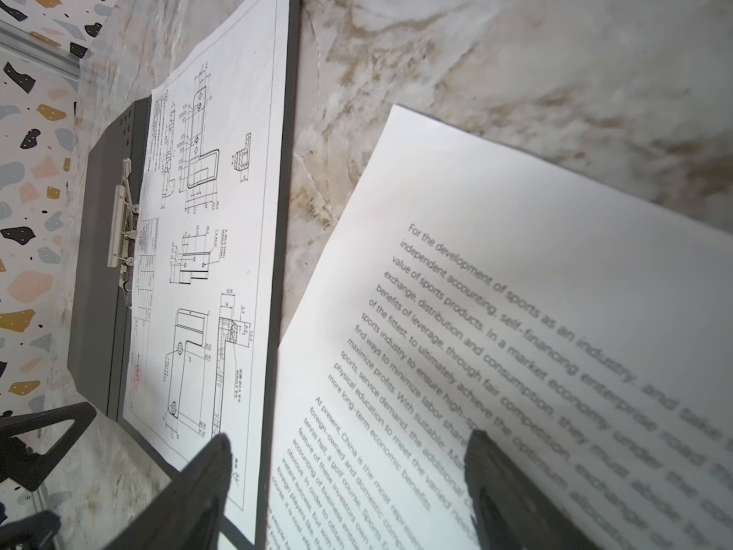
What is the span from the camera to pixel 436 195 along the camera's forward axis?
11.2 cm

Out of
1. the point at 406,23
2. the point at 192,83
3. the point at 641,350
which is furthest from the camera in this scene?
the point at 192,83

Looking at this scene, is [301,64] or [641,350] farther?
[301,64]

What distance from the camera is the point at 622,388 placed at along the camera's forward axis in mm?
81

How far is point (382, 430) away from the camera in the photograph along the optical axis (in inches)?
4.62

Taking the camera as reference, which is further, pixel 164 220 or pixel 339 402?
pixel 164 220

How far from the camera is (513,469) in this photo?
0.08 meters

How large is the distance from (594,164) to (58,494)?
2.235 feet

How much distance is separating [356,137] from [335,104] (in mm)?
23

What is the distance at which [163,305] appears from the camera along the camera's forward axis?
243mm

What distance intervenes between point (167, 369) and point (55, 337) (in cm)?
48.2

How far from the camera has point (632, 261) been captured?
0.267 feet

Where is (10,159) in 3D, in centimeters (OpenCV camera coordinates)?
(-65.8, -20.0, 52.9)

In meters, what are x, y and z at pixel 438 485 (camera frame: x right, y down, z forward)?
(0.023, 0.065, 0.104)

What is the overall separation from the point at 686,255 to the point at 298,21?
194 millimetres

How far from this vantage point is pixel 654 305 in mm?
78

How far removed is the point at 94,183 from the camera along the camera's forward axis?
0.40 m
